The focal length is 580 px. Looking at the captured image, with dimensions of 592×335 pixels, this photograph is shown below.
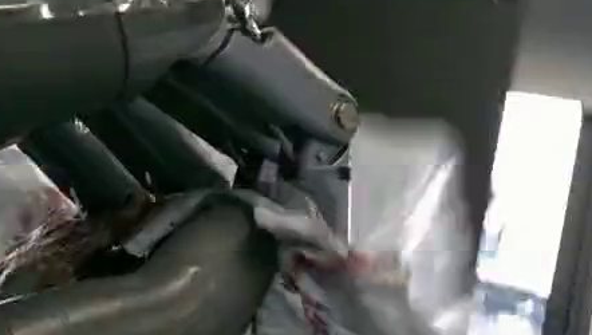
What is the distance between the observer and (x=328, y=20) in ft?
0.968

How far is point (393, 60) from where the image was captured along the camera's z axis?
0.904ft

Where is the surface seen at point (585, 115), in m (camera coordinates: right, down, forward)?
(1.012, -0.179, 1.998)

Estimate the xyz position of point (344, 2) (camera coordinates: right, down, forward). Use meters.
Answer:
(0.025, -0.083, 0.295)

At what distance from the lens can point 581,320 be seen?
74.10 inches

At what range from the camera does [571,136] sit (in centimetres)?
200.8

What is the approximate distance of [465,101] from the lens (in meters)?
0.258

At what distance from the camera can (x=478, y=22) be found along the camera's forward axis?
0.268 m

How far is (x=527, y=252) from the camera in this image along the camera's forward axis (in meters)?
1.977

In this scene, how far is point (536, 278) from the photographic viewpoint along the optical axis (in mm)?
1954

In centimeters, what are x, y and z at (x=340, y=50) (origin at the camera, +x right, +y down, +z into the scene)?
(2.2, -5.7, 28.7)

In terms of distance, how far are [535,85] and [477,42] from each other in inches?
74.19

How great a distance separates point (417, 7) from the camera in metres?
0.280
